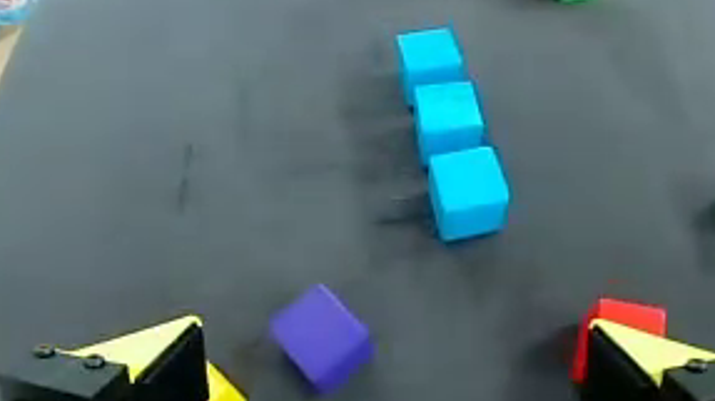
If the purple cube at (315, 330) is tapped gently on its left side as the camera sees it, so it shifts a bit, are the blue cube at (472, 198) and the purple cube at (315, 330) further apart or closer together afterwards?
closer together
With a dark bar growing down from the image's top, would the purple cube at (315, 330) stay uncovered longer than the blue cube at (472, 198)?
yes
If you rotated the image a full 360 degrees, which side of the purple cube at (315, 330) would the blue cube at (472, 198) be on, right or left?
right
